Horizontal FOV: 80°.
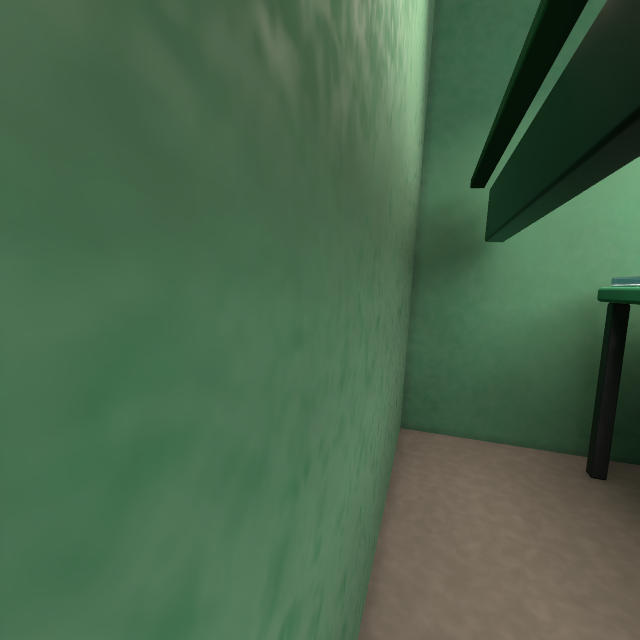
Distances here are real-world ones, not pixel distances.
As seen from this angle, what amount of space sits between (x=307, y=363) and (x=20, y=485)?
205 millimetres

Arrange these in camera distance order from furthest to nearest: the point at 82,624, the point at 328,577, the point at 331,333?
1. the point at 328,577
2. the point at 331,333
3. the point at 82,624

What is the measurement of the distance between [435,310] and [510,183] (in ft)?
2.64

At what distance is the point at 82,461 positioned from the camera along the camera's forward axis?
97mm

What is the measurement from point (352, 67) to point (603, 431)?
1.76m

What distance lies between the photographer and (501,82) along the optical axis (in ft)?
5.72

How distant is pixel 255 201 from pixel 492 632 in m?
1.06

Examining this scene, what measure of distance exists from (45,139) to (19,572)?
0.09 meters

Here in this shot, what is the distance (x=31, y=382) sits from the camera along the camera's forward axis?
0.08 metres

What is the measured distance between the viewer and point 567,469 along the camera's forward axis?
1630 mm

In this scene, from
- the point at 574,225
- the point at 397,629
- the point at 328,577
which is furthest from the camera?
the point at 574,225

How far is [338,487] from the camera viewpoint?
0.44m

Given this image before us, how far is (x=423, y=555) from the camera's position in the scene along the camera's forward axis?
3.453 feet

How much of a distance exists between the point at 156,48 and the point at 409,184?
1.14 metres

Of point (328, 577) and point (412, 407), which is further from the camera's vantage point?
point (412, 407)

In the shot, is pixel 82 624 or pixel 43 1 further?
pixel 82 624

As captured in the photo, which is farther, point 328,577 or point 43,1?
point 328,577

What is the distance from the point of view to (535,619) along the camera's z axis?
34.09 inches

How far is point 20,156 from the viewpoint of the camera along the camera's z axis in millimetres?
76

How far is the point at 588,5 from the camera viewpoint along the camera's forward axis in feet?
5.36

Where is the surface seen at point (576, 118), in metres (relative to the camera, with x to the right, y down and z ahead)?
(0.439, -0.345, 0.653)

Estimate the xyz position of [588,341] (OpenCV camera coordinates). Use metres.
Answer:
(1.218, 0.097, 1.731)

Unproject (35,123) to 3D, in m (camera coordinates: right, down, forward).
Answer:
(-0.059, -0.040, 0.079)
